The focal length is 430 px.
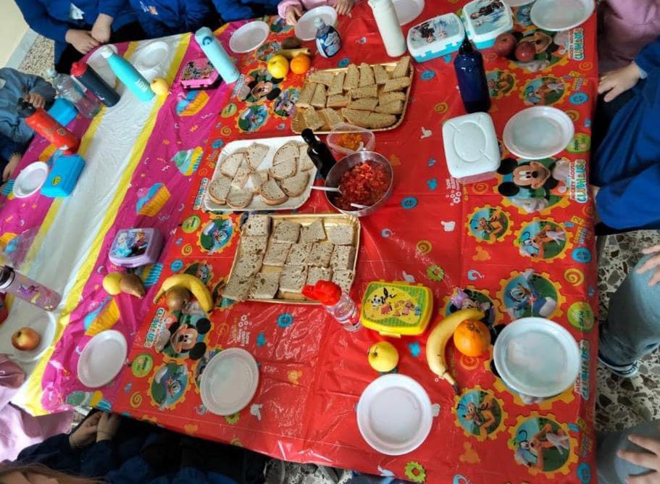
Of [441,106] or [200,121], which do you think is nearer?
[441,106]

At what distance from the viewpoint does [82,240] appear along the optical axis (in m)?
1.65

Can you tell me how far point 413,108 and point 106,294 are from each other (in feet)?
3.87

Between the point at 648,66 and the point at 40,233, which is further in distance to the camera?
the point at 40,233

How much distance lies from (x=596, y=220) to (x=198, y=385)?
3.99 feet

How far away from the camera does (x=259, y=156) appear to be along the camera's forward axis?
4.83 ft

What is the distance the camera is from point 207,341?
47.4 inches

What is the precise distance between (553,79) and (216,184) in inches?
42.4

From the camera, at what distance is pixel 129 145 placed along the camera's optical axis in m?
1.81

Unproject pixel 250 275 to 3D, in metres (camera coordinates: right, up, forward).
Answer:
(-0.23, -0.10, 1.25)

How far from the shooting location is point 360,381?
1.01 metres

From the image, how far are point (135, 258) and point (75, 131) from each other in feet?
3.13

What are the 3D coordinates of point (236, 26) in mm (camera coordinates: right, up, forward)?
(-413, 952, 1913)

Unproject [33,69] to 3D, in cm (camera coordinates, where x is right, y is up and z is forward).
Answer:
(-272, 158, 398)

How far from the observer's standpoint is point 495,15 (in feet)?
4.37

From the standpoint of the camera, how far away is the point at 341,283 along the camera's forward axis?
3.72ft

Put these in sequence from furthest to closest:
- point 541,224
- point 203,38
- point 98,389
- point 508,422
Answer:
point 203,38 > point 98,389 > point 541,224 > point 508,422

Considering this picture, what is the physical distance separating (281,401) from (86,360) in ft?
2.31

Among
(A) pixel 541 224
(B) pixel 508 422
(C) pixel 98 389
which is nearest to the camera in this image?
(B) pixel 508 422

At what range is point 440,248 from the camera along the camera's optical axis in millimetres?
1101

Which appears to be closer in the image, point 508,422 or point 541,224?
point 508,422

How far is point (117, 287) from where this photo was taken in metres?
1.41

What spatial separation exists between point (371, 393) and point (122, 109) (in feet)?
5.56
